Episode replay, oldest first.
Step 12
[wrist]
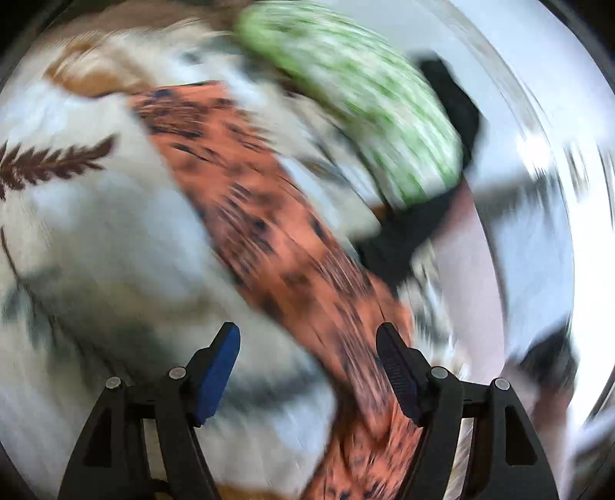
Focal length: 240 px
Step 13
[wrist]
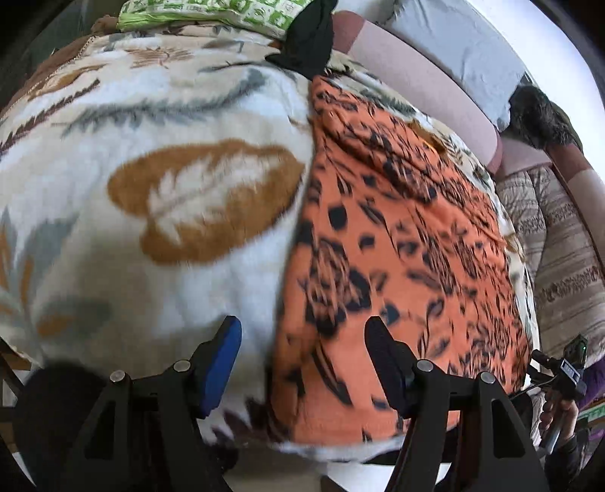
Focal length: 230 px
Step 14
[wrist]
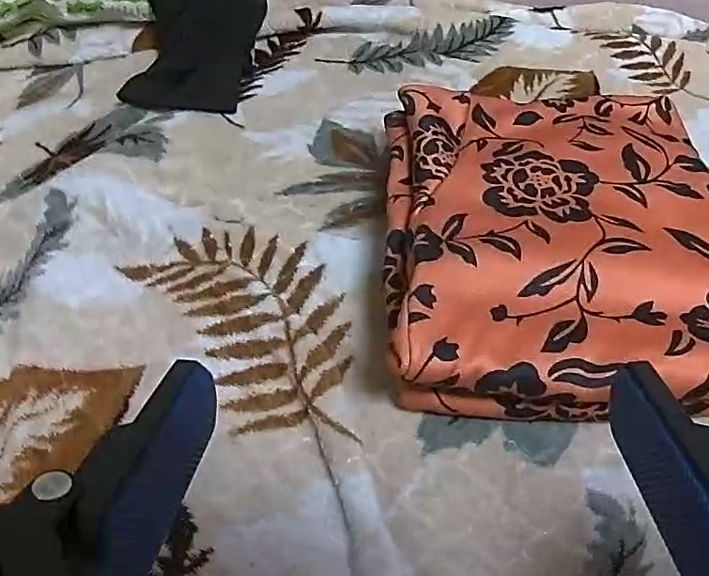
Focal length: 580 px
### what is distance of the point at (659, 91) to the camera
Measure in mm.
Around 511 mm.

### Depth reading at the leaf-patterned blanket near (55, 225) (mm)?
It's about 344 mm away.

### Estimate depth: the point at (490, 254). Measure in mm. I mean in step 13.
Depth: 306 mm.

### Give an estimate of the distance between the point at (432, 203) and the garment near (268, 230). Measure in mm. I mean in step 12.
About 272 mm.

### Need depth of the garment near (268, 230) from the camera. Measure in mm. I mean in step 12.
Its depth is about 154 mm.

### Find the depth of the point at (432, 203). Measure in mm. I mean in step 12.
The camera is 307 mm from the point at (432, 203).

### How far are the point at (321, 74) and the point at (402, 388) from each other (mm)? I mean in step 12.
Roughly 347 mm in a straight line.

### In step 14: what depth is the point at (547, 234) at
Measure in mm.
Looks like 309 mm.

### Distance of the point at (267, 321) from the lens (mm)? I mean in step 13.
Its depth is about 127 mm.

